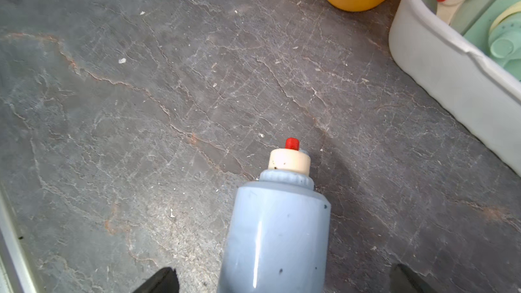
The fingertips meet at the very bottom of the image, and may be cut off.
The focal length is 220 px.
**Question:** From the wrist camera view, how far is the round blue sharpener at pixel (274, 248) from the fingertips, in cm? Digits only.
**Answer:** 1.4

